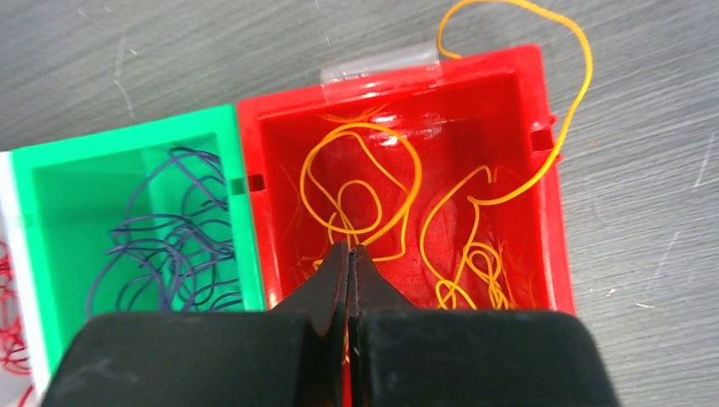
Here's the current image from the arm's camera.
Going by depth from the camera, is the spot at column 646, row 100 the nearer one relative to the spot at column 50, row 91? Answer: yes
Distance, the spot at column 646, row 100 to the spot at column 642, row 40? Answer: ~3.1 centimeters
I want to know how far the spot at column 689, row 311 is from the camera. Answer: ~19.5 centimeters
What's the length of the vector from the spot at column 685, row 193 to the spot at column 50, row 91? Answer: ~40.8 centimeters
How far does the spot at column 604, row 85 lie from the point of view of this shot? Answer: ~19.5 centimeters
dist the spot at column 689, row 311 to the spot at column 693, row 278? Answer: ~1.8 centimeters
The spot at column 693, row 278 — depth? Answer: ~19.3 centimeters
